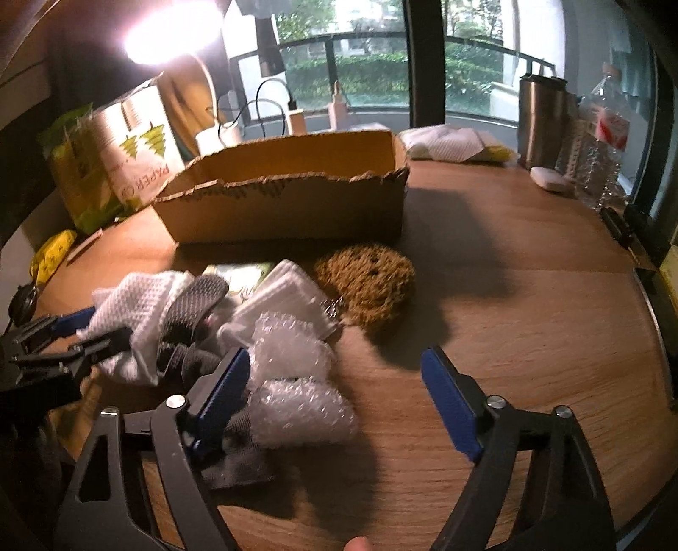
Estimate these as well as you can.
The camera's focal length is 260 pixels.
Query: Express the location of the brown sponge relative to the camera as a 3D vector in centimeters, with the axes being x forward, y left, z up.
Result: (16.1, -2.4, -0.1)
